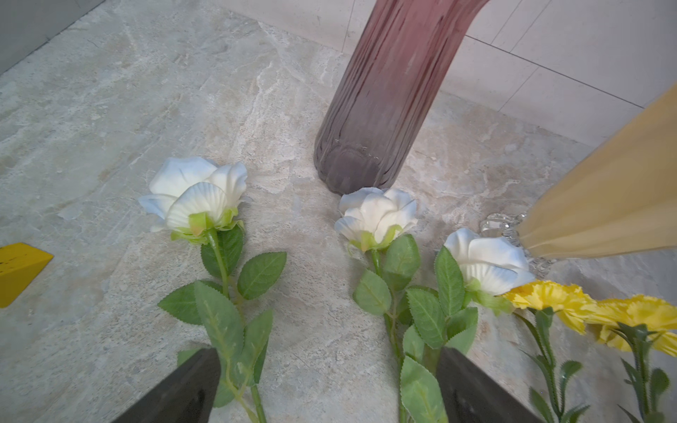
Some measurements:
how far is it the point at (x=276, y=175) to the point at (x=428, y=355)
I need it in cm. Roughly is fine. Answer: 22 centimeters
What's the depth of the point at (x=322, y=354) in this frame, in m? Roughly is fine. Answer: 0.20 meters
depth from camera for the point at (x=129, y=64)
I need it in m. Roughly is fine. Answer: 0.29 meters
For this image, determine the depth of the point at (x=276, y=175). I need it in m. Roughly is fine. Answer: 0.27 meters
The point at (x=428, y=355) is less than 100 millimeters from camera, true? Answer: nope
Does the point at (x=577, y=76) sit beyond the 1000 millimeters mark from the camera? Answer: nope
